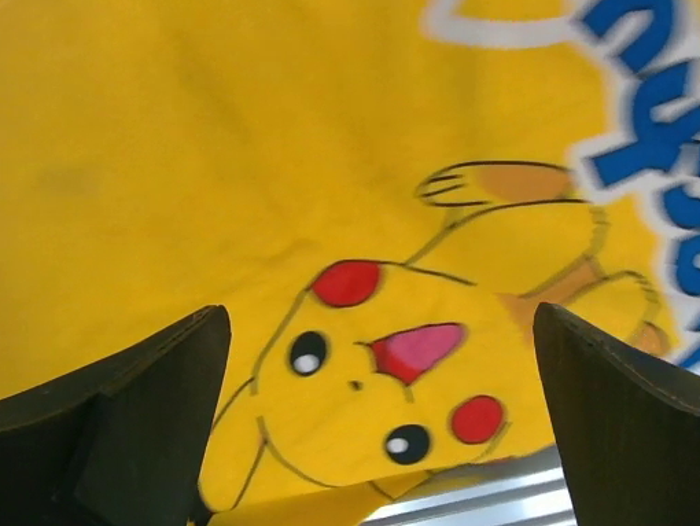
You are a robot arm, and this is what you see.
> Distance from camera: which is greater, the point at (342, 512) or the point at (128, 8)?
the point at (342, 512)
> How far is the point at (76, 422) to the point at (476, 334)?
It comes to 9.2 inches.
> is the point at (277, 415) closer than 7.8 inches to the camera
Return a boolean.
False
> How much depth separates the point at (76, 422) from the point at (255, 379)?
About 8.3 inches.
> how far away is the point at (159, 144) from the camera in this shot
Roughly 9.2 inches from the viewpoint.
